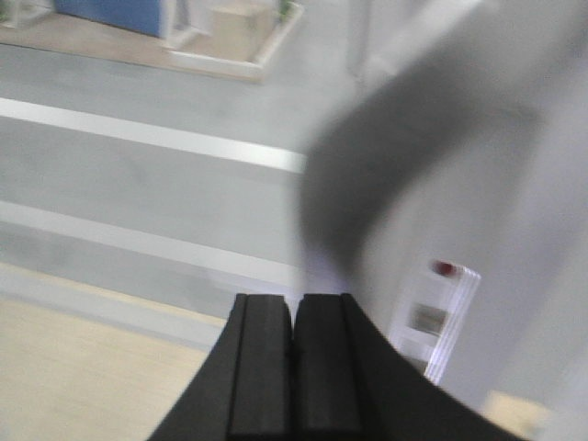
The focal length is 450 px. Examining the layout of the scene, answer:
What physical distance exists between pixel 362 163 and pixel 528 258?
0.118 metres

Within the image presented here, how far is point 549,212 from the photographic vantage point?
0.207 m

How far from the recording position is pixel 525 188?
194mm

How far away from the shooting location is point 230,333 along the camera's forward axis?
0.099m

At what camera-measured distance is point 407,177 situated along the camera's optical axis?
0.147m

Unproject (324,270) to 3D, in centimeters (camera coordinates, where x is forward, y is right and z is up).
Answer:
(17.8, 1.2, -2.5)

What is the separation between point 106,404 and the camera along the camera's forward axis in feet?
3.479

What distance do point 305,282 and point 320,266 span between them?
1.3cm

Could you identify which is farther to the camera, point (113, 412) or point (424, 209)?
point (113, 412)

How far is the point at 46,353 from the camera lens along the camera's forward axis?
1015 mm

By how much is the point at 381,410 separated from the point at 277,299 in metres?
0.045

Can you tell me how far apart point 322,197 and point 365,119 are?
0.037 meters

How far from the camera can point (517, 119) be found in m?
0.179

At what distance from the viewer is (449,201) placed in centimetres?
20.2

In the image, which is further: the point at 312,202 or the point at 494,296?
the point at 494,296

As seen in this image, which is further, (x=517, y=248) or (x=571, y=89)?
(x=517, y=248)

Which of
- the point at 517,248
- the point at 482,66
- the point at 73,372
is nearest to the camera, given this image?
the point at 482,66

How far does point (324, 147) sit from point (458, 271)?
111 mm

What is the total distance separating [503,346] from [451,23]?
18.1 cm

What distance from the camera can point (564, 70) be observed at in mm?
168

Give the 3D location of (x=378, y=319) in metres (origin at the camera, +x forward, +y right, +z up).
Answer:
(0.248, 0.046, -0.061)

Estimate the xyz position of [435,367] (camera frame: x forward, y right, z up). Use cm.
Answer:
(25.3, 7.7, -8.8)

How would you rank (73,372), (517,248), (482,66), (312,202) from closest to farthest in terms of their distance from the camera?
1. (482,66)
2. (312,202)
3. (517,248)
4. (73,372)
